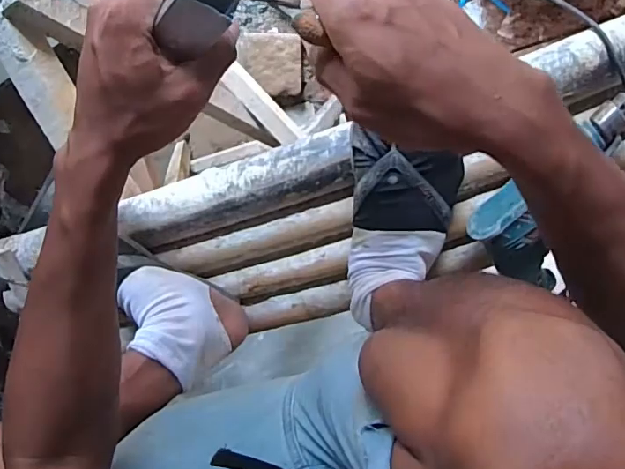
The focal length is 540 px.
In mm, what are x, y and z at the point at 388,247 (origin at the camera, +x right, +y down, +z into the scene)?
(74, 14, 529)

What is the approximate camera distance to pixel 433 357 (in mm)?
261

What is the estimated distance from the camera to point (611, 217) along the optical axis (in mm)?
266

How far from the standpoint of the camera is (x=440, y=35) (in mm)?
253

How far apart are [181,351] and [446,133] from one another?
1.280 ft

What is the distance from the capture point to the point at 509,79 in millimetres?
251

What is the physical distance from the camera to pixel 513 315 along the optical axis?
22.0cm

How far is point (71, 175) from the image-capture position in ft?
0.977

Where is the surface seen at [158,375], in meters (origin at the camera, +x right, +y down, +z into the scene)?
(-0.149, 0.145, 0.517)

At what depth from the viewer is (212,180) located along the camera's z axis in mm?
590

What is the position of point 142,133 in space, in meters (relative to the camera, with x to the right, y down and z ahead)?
(-0.098, -0.056, 0.298)

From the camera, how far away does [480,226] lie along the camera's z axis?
1.758 feet

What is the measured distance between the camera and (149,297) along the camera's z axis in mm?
575
